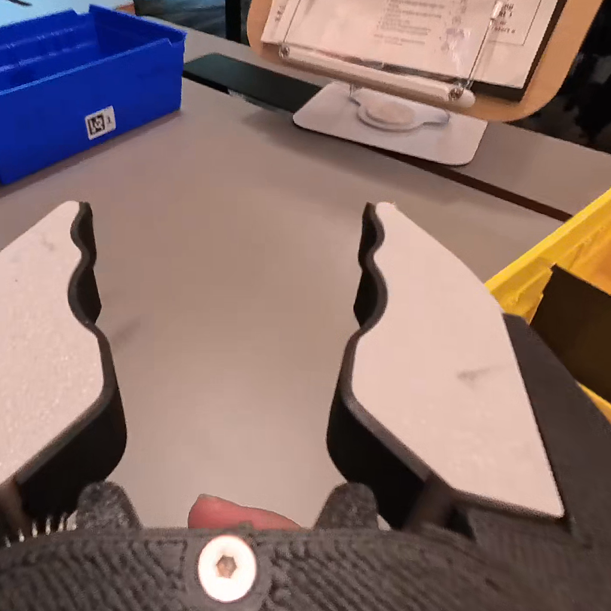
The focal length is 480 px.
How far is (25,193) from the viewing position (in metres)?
0.462

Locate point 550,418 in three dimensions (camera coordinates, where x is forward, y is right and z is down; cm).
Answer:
(8.0, 3.4, 1.5)

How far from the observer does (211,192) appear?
0.493m

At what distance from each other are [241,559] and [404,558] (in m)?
0.017

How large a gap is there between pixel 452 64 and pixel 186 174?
29.2 centimetres

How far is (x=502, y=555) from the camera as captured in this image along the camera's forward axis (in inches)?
2.53

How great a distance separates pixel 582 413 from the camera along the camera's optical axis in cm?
8.2

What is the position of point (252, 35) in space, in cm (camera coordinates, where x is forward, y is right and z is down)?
(53.5, -6.7, -33.0)

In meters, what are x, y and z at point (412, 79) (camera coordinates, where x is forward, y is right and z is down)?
(0.466, 0.100, -0.226)

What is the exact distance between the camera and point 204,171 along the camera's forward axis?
0.518m

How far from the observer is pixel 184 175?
0.512m

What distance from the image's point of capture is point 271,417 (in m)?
0.332

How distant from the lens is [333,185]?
523 millimetres

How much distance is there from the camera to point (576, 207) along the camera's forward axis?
53.1 centimetres
